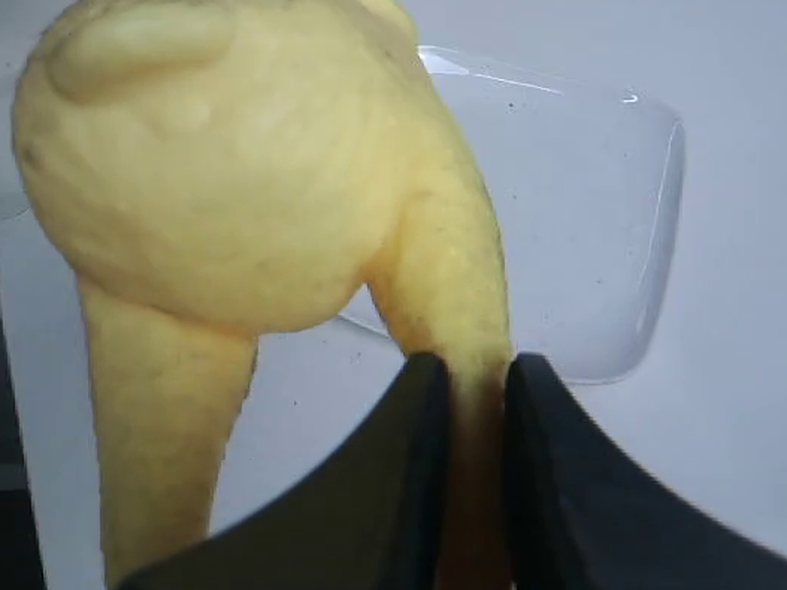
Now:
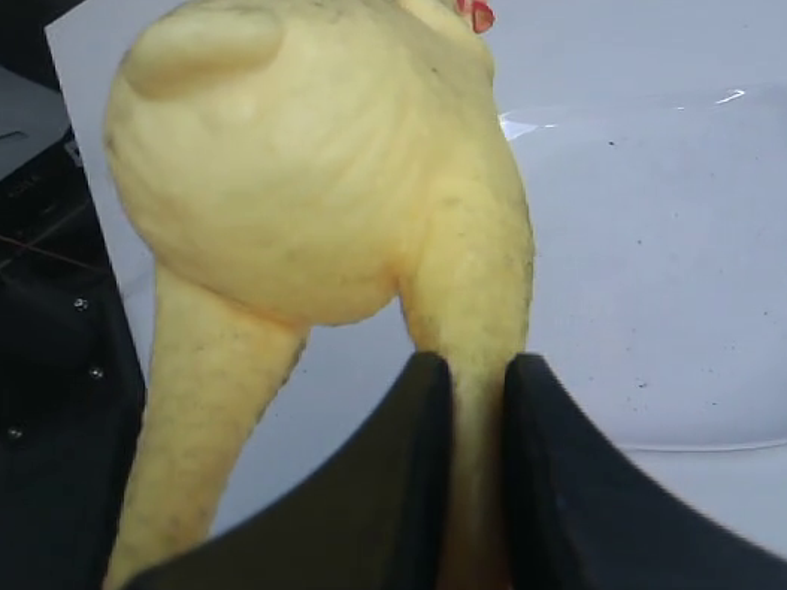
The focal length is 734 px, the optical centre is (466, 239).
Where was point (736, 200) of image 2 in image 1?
[601, 185]
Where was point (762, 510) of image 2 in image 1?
hidden
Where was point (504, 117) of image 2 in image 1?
[421, 51]
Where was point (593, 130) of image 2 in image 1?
[498, 89]
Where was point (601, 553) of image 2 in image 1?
on the gripper
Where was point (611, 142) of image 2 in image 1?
[511, 105]
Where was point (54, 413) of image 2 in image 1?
out of view
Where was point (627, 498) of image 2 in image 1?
on the gripper
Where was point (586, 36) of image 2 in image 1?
[510, 3]
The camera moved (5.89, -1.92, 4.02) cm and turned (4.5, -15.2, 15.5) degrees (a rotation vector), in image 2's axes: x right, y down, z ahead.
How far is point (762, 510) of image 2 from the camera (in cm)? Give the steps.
Same point in image 1: hidden, so can't triangulate
Depth by eye ~ 36.3 cm
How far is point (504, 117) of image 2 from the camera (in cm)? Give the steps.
Same point in image 1: (421, 51)
Lens distortion: small
With the camera's turn undone = (421, 51) rotated by (-4.5, 15.2, -15.5) degrees = (573, 102)
Disparity in x = 573 - 504 = 69 px
Pixels from centre = 573 - 466 = 107 px
Depth = (focal length * move right - pixels from centre * move ahead) / disparity = (734 * 5.89 - 107 * 4.02) / 69 = (4323.26 - 430.14) / 69 = 3893.12 / 69 = 56.4 cm
